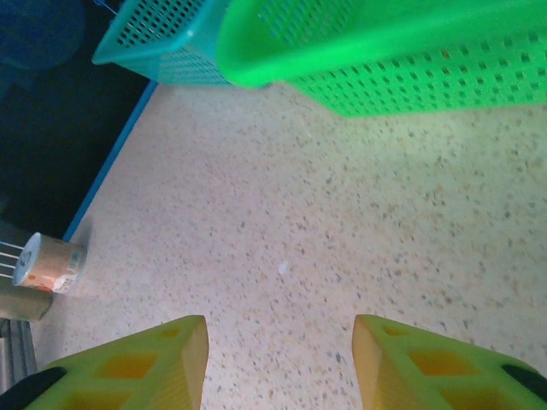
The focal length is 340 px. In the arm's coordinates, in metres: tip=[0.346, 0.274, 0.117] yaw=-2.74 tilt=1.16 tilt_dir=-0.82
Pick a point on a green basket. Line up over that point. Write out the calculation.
Green basket: pixel (367, 57)
Going straight down, the gripper lands at: (410, 370)
Offset right in the image ≈ 0.040 m, after correcting for the viewing angle (in raw pixels, the point is left of the landing spot)
Offset up in the image ≈ 0.098 m
Image right, in the arm's axes = (cos(yaw), sin(yaw)) = (cos(-2.74), sin(-2.74)) = (-0.920, -0.391)
Image up, in the arm's axes = (-sin(yaw), cos(yaw)) = (0.391, -0.920)
Move = offset right × image right + offset up × image up = 0.040 × (-0.920, -0.391) + 0.098 × (0.391, -0.920) = (0.002, -0.106) m
Target = tip + move = (0.346, 0.274) + (0.002, -0.106) = (0.348, 0.168) m
Distance to move = √(0.002² + (-0.106)²) = 0.106 m
Lined up already (within 0.02 m)? 0.106 ≥ 0.02, so no
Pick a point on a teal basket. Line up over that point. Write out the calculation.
Teal basket: pixel (162, 40)
Going straight down, the gripper lands at: (410, 370)
Offset right in the image ≈ -0.113 m
Offset up in the image ≈ 0.249 m
Image right, in the arm's axes = (cos(yaw), sin(yaw)) = (cos(-2.74), sin(-2.74)) = (-0.920, -0.391)
Image up, in the arm's axes = (-sin(yaw), cos(yaw)) = (0.391, -0.920)
Move = offset right × image right + offset up × image up = -0.113 × (-0.920, -0.391) + 0.249 × (0.391, -0.920) = (0.201, -0.185) m
Target = tip + move = (0.346, 0.274) + (0.201, -0.185) = (0.547, 0.089) m
Distance to move = √(0.201² + (-0.185)²) = 0.273 m
Lined up already (within 0.02 m)? 0.273 ≥ 0.02, so no
